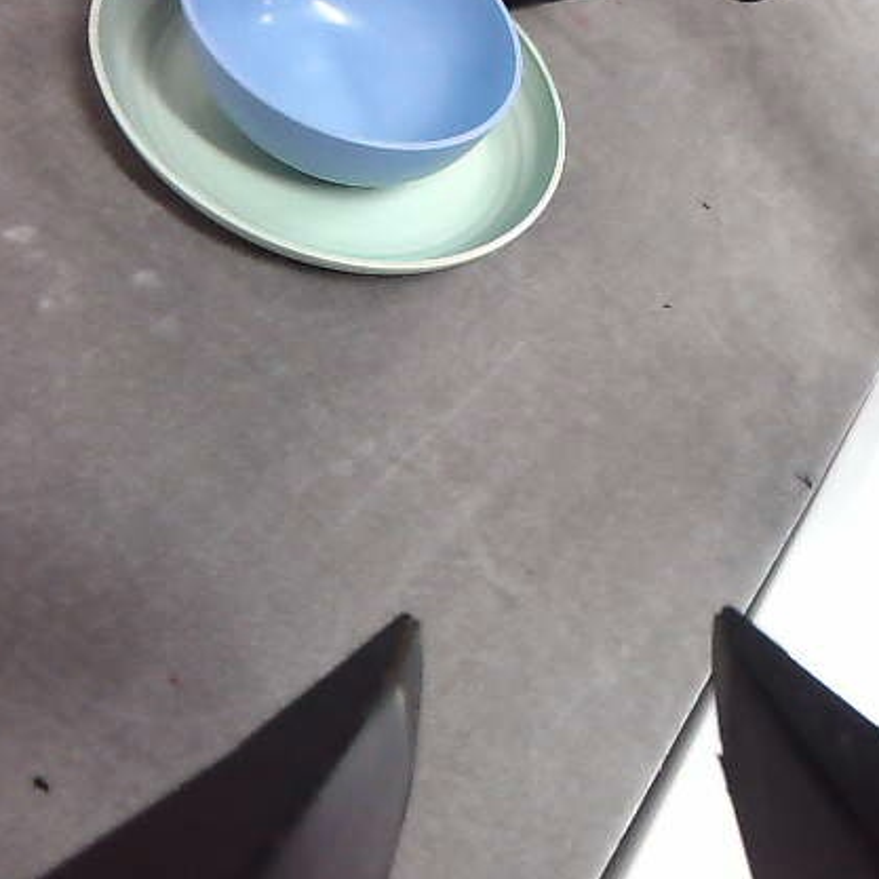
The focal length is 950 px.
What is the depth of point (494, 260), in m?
0.433
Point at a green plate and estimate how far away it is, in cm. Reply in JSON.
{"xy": [443, 220], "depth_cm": 42.4}
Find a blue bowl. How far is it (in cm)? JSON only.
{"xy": [359, 49], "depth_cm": 44.2}
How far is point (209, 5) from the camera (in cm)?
39.0
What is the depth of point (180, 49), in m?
0.414
